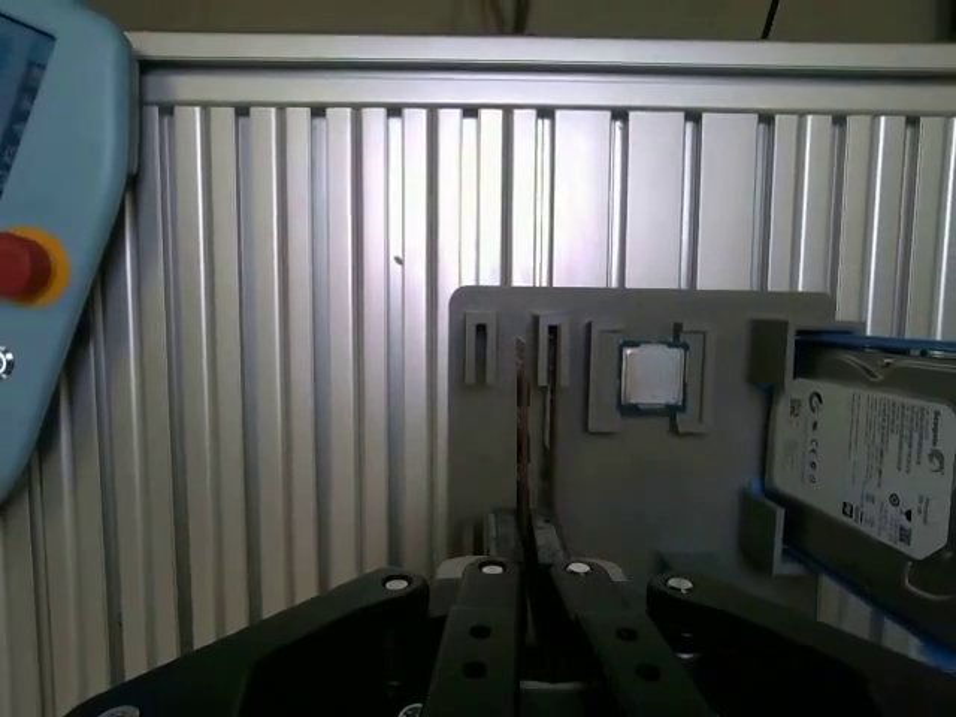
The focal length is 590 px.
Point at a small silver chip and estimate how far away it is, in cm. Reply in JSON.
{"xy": [653, 374], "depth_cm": 30.3}
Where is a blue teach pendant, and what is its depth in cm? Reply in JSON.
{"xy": [45, 224], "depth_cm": 27.8}
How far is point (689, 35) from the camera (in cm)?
31.7
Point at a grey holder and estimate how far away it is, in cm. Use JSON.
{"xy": [598, 478], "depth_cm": 31.9}
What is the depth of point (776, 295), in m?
0.313
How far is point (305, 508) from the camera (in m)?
0.325
